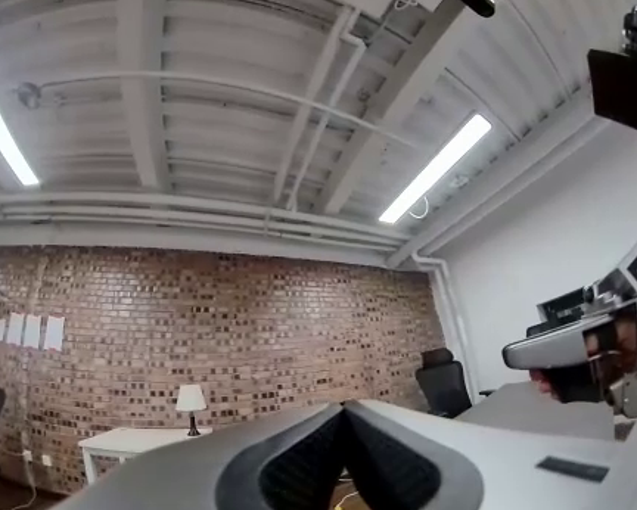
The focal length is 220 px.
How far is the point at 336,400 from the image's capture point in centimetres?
175.2

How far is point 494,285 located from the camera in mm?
2048

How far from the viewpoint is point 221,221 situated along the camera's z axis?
6.188 ft

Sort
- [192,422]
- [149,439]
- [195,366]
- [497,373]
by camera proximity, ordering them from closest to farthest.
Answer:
[149,439]
[192,422]
[195,366]
[497,373]

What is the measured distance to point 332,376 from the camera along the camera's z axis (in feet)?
6.100

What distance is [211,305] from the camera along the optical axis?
180.7cm

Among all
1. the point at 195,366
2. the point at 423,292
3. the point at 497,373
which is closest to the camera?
the point at 195,366

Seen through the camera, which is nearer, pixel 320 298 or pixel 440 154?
pixel 440 154

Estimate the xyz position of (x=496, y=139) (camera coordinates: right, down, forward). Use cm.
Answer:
(163.6, -117.0, 167.5)

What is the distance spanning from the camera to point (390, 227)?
2852 millimetres

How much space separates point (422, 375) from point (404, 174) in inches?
77.34

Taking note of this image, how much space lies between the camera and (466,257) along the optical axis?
2.422m

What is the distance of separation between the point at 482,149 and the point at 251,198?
2362 millimetres

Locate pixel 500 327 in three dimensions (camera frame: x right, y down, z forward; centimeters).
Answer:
(198.8, 72.8, 188.8)

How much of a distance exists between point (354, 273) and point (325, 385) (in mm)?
1299

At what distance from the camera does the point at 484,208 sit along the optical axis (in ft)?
6.114

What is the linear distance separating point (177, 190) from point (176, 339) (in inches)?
56.22

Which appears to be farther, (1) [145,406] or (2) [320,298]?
(2) [320,298]

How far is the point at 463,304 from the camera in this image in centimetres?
234.5

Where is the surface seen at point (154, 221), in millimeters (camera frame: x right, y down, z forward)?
(-1449, -338, 1754)

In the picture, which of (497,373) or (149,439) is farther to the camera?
(497,373)

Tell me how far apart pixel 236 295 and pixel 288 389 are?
0.962m

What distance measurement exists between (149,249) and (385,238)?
96.58 inches
